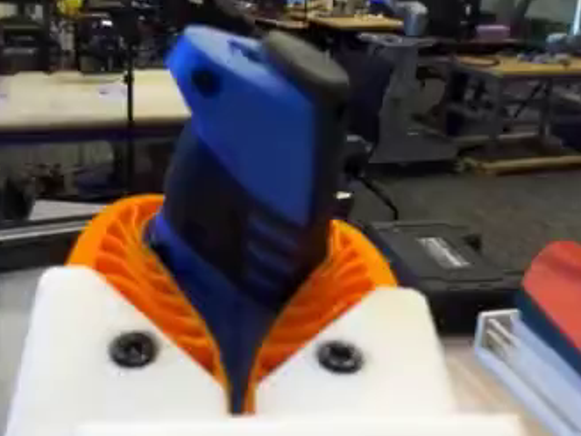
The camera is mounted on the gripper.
<question>Which of these is closer to the viewer: pixel (x=77, y=140) or pixel (x=484, y=316)?
(A) pixel (x=484, y=316) (B) pixel (x=77, y=140)</question>
<answer>A</answer>
<question>Which of these is closer to the viewer: pixel (x=46, y=29) or pixel (x=371, y=4)?
(A) pixel (x=46, y=29) (B) pixel (x=371, y=4)</question>
<answer>A</answer>
<question>Which of these is closer to the viewer: pixel (x=15, y=225) or pixel (x=525, y=171)?
(A) pixel (x=525, y=171) (B) pixel (x=15, y=225)</question>
<answer>B</answer>
<question>I'd like to know the distance between pixel (x=505, y=101) and pixel (x=77, y=140).
(A) 1.94 m (B) 3.39 m</question>
<answer>B</answer>
